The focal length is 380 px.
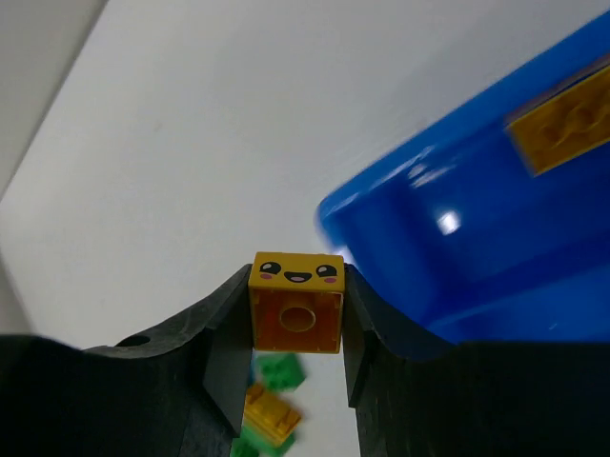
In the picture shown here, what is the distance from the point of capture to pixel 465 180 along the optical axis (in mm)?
243

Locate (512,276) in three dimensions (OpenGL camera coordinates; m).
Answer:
(0.123, -0.031, -0.229)

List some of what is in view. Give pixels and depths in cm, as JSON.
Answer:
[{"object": "yellow smiley-face brick", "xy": [296, 287], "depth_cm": 12.3}]

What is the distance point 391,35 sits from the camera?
0.254 meters

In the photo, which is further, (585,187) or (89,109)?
(89,109)

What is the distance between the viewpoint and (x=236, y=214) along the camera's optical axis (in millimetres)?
369

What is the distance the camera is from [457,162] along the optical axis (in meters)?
0.243

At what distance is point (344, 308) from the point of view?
122 millimetres

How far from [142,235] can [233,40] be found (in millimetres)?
267

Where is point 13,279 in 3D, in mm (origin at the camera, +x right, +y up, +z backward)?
(-614, -110, -758)

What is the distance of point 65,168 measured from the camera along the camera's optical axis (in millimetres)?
546

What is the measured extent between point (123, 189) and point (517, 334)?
453mm

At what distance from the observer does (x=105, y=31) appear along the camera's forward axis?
429 mm

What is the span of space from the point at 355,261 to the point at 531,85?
0.376ft

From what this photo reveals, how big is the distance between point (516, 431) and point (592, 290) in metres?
0.238

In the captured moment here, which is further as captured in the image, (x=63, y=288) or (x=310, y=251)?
(x=63, y=288)

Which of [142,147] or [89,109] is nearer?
[142,147]

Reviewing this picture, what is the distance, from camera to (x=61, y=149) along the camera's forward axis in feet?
1.778
